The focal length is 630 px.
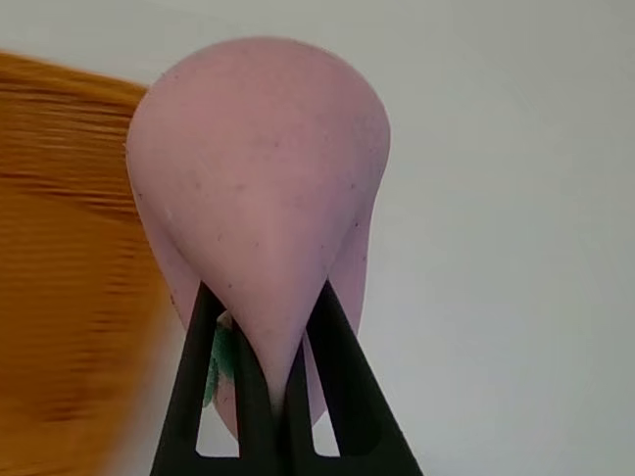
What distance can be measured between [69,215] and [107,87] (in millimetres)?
88

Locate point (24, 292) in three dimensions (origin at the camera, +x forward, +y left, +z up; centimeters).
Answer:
(32.9, 16.3, -3.0)

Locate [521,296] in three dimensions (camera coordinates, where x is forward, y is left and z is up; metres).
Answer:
(0.351, -0.103, -0.031)

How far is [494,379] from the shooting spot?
0.331 meters

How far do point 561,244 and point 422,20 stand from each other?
165 mm

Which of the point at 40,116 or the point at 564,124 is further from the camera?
the point at 564,124

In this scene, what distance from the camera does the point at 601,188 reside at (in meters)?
0.381

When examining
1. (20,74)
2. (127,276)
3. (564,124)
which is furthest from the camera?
(564,124)

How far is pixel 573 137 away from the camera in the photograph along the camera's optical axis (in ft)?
1.295

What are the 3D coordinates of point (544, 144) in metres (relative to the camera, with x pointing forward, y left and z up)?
(0.391, -0.124, 0.052)

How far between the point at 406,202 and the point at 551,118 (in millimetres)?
101

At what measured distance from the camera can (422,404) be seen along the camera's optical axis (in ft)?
1.059

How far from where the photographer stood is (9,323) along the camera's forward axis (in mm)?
321

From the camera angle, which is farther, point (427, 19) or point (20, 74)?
point (427, 19)

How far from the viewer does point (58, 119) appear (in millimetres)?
317

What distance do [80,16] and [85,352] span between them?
23.4 cm

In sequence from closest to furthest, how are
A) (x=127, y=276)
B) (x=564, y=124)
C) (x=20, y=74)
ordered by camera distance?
(x=20, y=74) → (x=127, y=276) → (x=564, y=124)

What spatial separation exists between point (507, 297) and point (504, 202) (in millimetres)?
56

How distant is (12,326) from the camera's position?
32.1cm

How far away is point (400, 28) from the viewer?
422 millimetres

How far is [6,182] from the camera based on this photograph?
0.357 m

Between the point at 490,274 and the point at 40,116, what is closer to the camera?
the point at 40,116

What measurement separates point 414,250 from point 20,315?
219 mm
